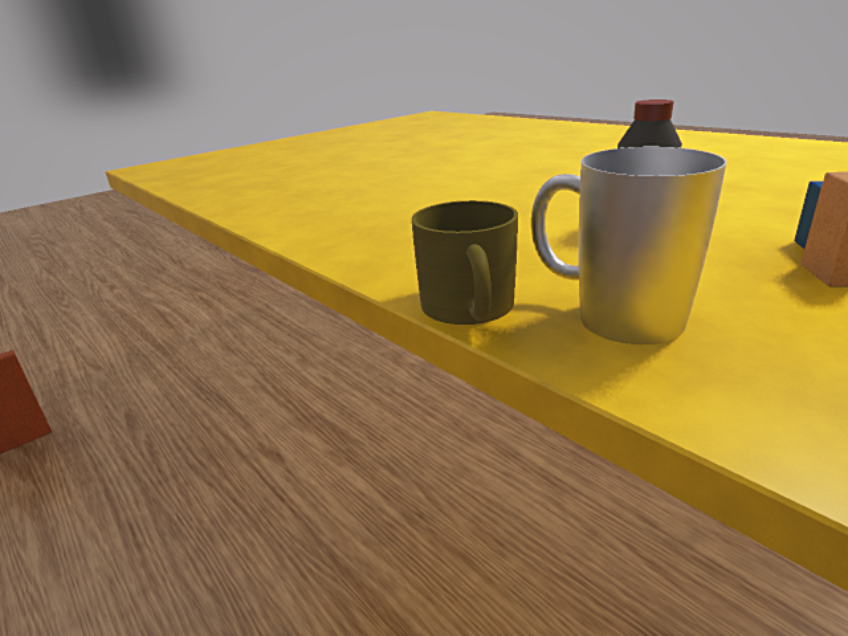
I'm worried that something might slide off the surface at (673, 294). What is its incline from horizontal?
86°
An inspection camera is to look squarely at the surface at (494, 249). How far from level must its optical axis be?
1°
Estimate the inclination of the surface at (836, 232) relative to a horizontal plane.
89°
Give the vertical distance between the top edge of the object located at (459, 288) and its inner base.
2.5 in
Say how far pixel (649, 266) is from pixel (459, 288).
4.5 in
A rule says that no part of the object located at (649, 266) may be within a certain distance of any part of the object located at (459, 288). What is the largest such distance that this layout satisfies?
0.4 in
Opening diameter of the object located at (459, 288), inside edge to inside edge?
2.6 in
